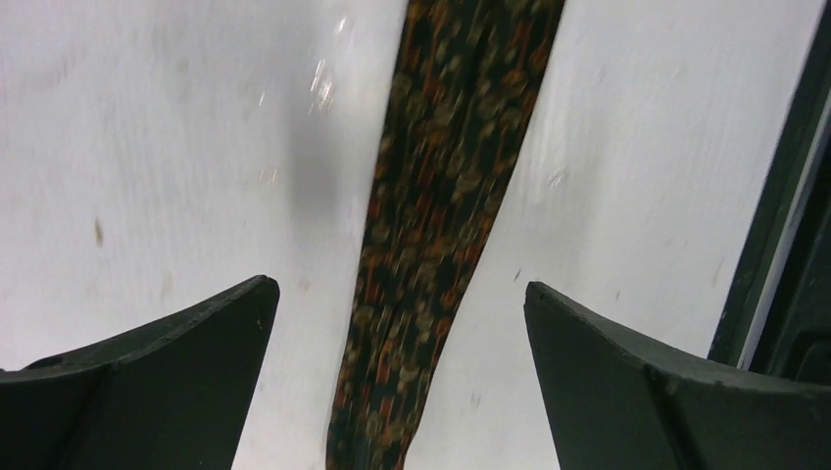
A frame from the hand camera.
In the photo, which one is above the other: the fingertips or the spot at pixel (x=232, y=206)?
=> the spot at pixel (x=232, y=206)
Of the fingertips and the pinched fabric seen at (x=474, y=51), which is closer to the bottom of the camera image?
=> the fingertips
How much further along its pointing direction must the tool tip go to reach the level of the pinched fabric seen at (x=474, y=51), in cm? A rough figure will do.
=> about 10 centimetres
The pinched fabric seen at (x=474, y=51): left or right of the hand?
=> right
